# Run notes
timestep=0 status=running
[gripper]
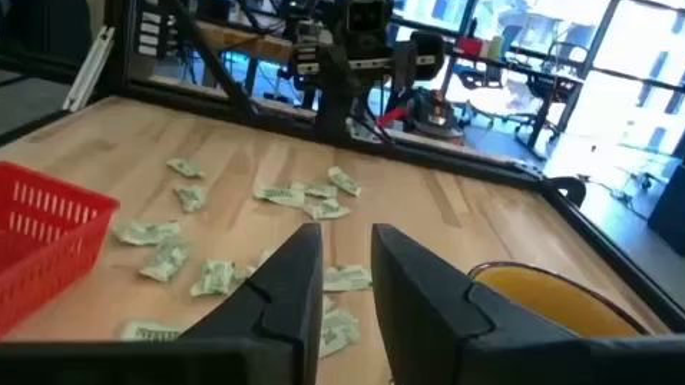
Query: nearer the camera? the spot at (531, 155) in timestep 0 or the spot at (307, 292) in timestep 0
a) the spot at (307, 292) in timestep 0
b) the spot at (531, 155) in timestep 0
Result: a
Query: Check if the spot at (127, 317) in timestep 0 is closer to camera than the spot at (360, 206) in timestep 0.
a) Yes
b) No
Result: a
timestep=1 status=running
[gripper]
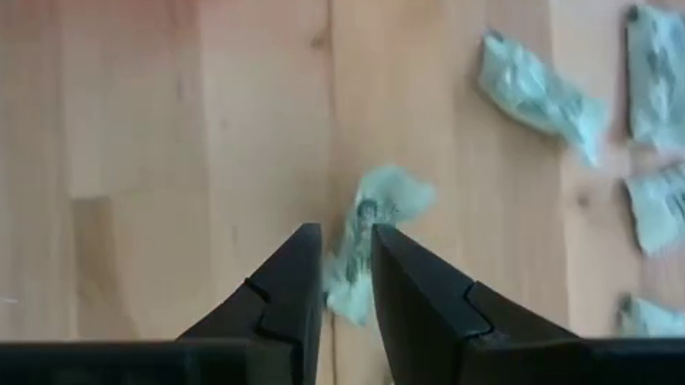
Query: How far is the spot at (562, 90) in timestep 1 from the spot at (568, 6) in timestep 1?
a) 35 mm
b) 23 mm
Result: a
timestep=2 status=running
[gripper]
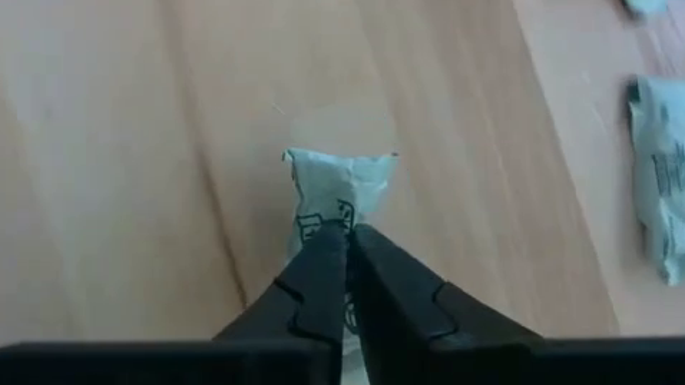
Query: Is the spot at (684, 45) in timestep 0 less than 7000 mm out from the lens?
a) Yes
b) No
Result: a
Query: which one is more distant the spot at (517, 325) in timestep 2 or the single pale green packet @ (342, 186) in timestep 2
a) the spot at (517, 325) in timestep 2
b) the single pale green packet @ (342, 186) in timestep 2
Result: b
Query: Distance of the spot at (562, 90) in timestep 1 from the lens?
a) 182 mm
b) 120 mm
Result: a
